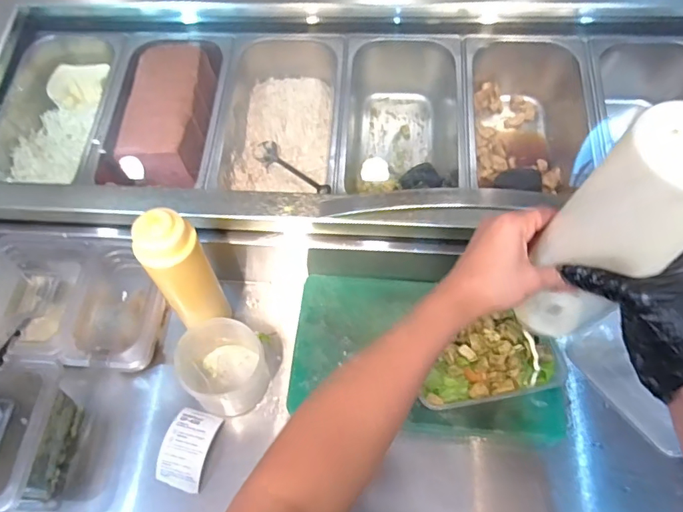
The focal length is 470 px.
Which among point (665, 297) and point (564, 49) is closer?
point (665, 297)

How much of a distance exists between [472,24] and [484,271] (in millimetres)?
534

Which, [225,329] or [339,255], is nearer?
[225,329]

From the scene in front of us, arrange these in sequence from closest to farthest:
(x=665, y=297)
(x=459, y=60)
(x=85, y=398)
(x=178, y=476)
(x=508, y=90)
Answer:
(x=665, y=297) → (x=178, y=476) → (x=85, y=398) → (x=459, y=60) → (x=508, y=90)

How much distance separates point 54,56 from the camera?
78.4 cm

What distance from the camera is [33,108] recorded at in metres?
0.758

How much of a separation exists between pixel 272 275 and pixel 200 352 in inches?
6.10

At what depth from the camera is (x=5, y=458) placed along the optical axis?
0.473 meters

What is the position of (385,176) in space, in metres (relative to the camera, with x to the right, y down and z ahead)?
(0.065, -0.118, 0.738)

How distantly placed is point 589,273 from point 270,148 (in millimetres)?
517

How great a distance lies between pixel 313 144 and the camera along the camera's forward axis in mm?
749

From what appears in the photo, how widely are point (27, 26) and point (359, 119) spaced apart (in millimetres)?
557

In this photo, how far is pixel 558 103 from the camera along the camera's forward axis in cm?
76.6

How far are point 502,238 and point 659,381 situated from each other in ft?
0.551

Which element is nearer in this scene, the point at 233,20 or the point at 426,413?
the point at 426,413

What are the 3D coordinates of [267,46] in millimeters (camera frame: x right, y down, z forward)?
(-116, -319, 750)

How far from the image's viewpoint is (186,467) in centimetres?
53.1

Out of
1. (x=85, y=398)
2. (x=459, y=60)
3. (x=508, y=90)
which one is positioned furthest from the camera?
(x=508, y=90)

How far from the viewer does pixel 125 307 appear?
0.637m

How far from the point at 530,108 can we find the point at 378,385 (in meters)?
0.636

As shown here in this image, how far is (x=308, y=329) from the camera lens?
0.612 metres

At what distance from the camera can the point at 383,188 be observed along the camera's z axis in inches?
28.53

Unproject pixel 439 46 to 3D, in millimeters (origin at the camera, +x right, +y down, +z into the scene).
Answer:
(139, -303, 729)
